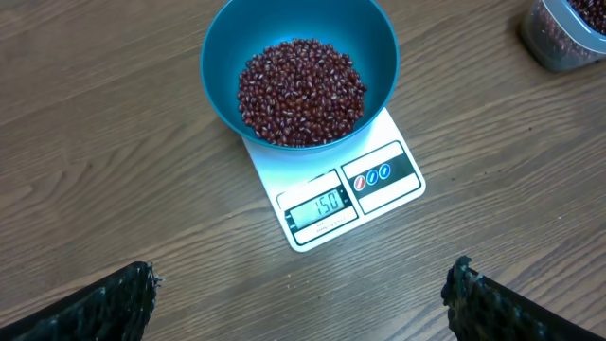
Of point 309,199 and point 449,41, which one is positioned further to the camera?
point 449,41

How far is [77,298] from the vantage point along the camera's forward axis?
0.068 metres

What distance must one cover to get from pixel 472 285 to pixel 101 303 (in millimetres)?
96

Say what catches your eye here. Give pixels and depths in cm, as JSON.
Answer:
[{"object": "blue bowl", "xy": [298, 70], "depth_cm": 31.1}, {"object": "white scale", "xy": [350, 189], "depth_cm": 31.4}]

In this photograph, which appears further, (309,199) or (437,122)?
(437,122)

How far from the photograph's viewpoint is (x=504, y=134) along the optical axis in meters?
0.341

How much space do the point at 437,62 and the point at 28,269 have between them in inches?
20.09

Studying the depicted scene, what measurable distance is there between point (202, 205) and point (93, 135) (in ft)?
0.524

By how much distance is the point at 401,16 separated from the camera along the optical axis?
1.258 feet

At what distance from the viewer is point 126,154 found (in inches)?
13.80

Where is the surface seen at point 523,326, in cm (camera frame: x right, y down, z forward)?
(4.7, 3.4, 6.6)

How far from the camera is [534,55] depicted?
1.167ft

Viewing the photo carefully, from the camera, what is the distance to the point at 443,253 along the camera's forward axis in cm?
31.3

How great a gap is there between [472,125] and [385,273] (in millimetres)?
191

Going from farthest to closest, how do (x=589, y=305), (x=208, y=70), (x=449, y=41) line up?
(x=449, y=41)
(x=589, y=305)
(x=208, y=70)

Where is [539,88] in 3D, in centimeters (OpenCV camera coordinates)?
(27.3, -9.6, 35.4)

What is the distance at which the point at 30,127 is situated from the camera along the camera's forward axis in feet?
1.194

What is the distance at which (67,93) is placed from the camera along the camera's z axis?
373 millimetres
